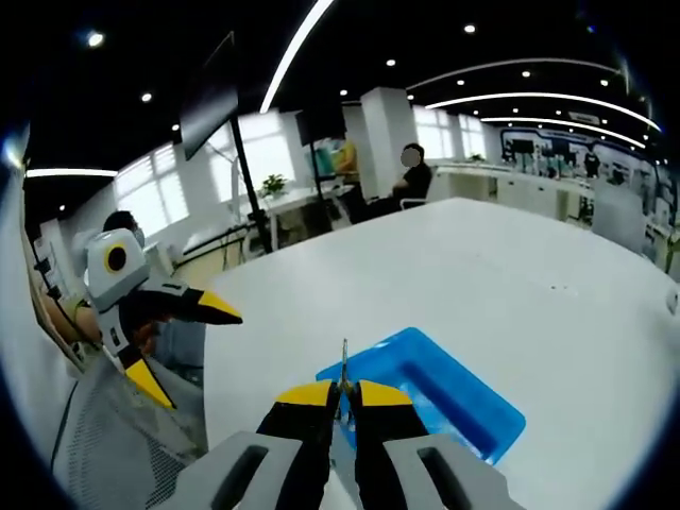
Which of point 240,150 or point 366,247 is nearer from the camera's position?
point 366,247

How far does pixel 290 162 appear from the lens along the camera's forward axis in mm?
3728

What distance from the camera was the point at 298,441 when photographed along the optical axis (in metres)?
0.052

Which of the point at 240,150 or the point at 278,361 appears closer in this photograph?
the point at 278,361

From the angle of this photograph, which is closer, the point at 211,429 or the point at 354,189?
the point at 211,429

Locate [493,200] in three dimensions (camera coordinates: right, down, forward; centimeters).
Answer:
(243.1, -115.9, 291.2)

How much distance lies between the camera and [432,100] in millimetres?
3690

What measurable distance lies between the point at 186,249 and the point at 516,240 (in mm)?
1053

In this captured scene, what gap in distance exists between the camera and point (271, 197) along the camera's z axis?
112.84 inches

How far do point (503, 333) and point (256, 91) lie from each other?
418.2 cm

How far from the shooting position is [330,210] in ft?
7.841

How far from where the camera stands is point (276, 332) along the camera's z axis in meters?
0.355

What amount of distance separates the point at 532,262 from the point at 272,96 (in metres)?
3.869

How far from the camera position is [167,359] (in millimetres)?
629

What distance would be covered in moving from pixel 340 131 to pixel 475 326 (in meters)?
1.697

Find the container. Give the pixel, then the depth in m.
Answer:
(451,378), 0.185 m

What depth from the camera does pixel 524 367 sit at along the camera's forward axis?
192 millimetres

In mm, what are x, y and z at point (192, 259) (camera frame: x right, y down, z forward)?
(-2959, -238, 3709)

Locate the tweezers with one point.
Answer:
[344, 367]
